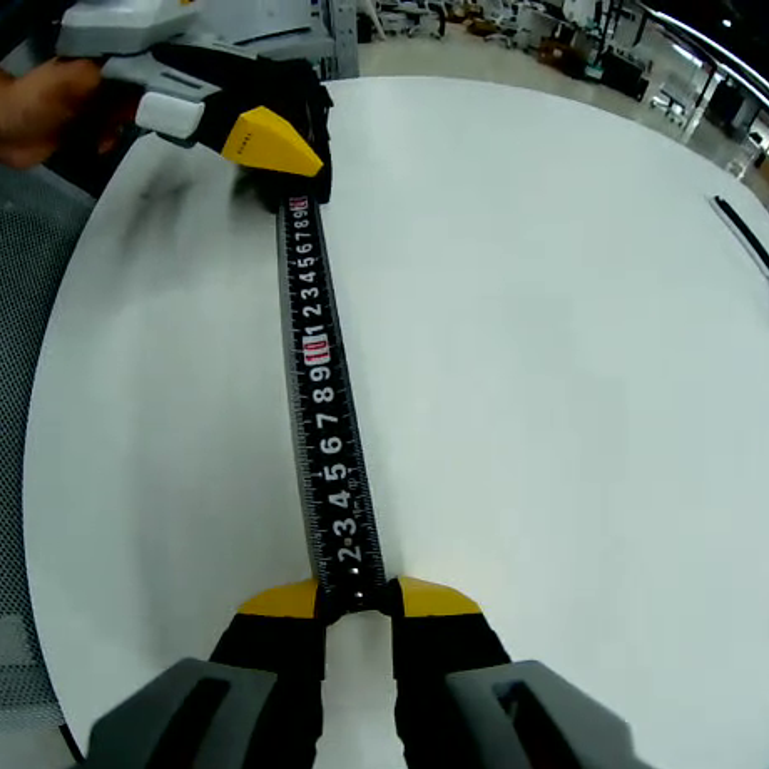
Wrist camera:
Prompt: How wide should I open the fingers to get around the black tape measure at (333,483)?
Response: About 0.021 meters.

